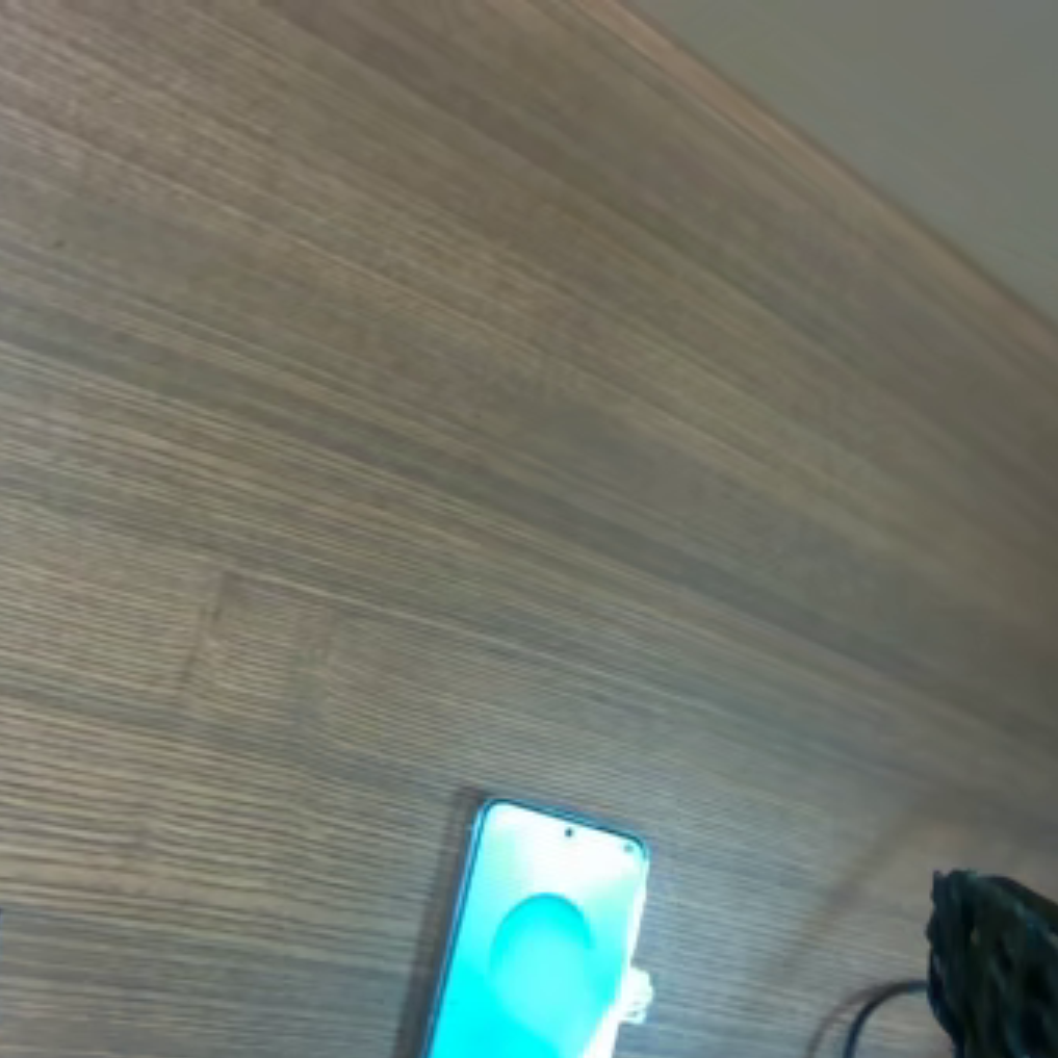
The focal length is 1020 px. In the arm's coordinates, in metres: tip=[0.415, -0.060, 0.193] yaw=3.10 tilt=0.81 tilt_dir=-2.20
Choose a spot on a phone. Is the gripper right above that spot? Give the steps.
Phone: pixel (550, 900)
Where the gripper would land: (84, 814)
Gap right in the picture: about 0.146 m
Gap up in the picture: about -0.030 m
Picture right, in the arm's axes = (cos(yaw), sin(yaw)) = (cos(3.10), sin(3.10)) = (-0.999, 0.042)
Picture up, in the arm's axes = (-sin(yaw), cos(yaw)) = (-0.042, -0.999)
Move = gap right * picture right + gap up * picture up = 0.146 * (-0.999, 0.042) + (-0.030) * (-0.042, -0.999) = (-0.145, 0.036) m
Target = tip + move = (0.415, -0.060) + (-0.145, 0.036) = (0.270, -0.024) m
Distance to move = sqrt((-0.145)^2 + 0.036^2) = 0.149 m
Lined up (within 0.02 m)? 0.149 >= 0.02, so no
